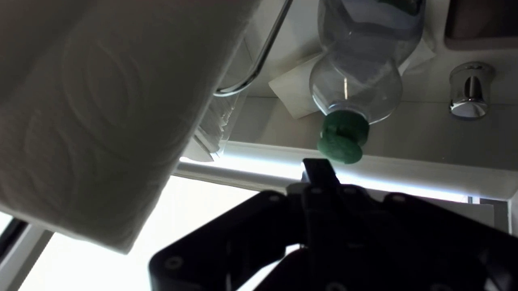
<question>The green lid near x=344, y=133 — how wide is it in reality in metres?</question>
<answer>0.028 m</answer>
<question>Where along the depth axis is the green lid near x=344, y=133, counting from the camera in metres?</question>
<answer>0.185 m</answer>
